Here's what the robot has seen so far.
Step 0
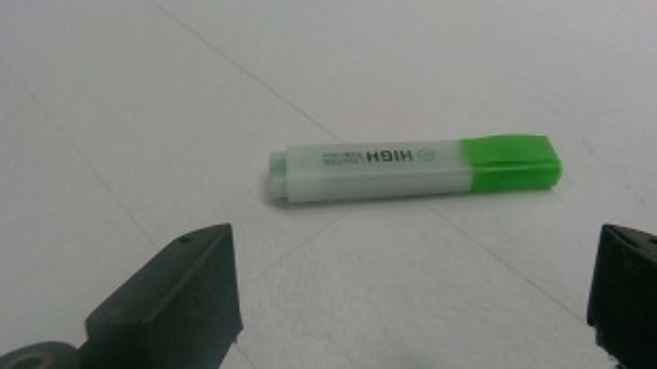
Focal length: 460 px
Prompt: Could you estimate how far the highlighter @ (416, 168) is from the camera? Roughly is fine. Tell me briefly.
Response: In this image, the depth of the highlighter @ (416, 168) is roughly 0.19 metres.

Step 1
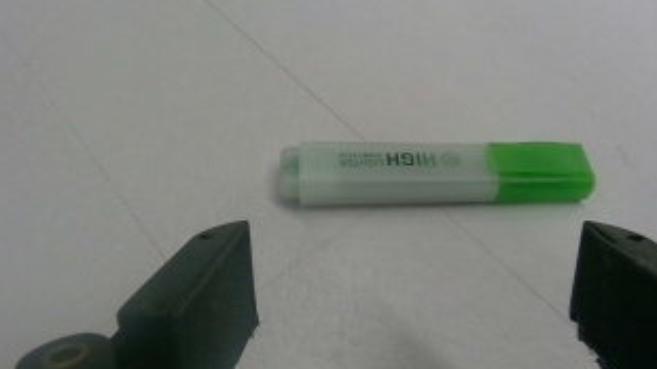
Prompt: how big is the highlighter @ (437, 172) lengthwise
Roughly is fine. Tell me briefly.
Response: Taking its longest dimension, the highlighter @ (437, 172) measures about 0.12 metres.

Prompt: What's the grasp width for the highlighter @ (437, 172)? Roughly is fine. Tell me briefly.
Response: A gripper closing on the highlighter @ (437, 172) needs an opening of about 0.02 metres.

